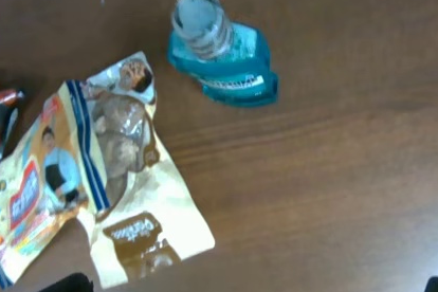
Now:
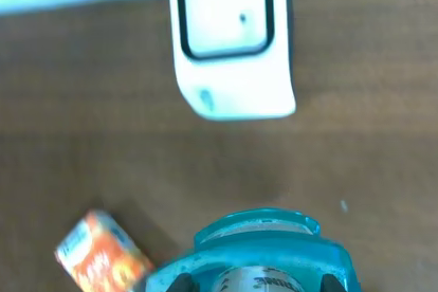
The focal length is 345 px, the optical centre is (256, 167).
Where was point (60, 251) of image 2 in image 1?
out of view
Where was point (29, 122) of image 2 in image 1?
out of view
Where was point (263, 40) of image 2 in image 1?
out of view
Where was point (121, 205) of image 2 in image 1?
out of view
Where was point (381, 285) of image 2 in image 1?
[135, 41]
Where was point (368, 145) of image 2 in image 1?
out of view
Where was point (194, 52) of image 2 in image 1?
out of view
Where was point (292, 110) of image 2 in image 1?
out of view
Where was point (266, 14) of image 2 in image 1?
out of view
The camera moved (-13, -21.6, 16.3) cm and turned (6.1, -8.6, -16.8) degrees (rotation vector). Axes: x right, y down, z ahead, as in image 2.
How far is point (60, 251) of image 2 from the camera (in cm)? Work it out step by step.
In image 1: out of view, so can't triangulate
Estimated depth ≈ 29.8 cm
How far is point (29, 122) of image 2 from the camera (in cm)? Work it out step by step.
In image 1: out of view, so can't triangulate
Estimated depth ≈ 37.9 cm
